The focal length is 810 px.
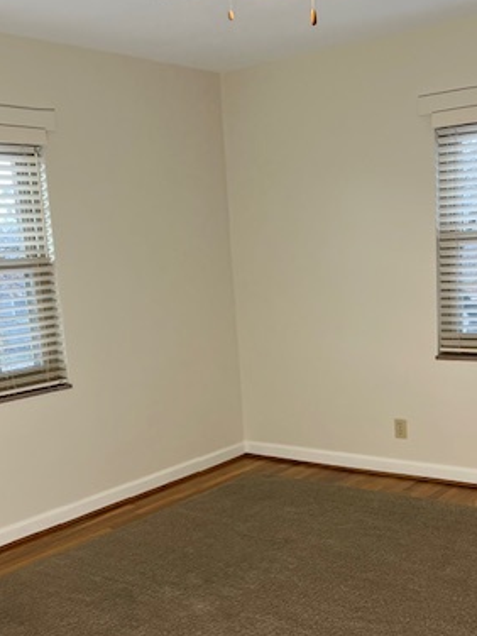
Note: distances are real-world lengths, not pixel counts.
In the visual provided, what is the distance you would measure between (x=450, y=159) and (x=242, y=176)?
1385mm

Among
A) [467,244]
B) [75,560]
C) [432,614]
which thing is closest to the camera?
[432,614]

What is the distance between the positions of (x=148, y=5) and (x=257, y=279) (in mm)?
1952

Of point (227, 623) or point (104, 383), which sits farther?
point (104, 383)

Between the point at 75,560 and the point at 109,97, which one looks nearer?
the point at 75,560

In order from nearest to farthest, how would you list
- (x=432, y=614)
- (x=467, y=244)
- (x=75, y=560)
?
(x=432, y=614)
(x=75, y=560)
(x=467, y=244)

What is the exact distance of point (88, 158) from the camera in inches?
172

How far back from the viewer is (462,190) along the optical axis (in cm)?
430

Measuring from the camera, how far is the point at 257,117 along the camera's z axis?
199 inches

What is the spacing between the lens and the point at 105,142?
4.45m

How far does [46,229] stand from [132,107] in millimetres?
932

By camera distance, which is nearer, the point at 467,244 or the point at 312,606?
the point at 312,606

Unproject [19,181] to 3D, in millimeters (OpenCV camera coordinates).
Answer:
(-1072, -661, 4064)

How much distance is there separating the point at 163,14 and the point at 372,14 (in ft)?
3.33

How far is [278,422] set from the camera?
5214mm

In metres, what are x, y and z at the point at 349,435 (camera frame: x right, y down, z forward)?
(0.68, 0.72, 4.87)

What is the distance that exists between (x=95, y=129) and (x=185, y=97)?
2.52ft

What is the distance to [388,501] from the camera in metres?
4.15

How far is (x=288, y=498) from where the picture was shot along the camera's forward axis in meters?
4.33

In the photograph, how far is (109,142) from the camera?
4472mm

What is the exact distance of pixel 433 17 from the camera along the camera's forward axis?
4.14 m

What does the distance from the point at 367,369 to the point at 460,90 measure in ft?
5.28

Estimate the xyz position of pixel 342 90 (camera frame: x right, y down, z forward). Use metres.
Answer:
(0.59, -1.28, 4.67)
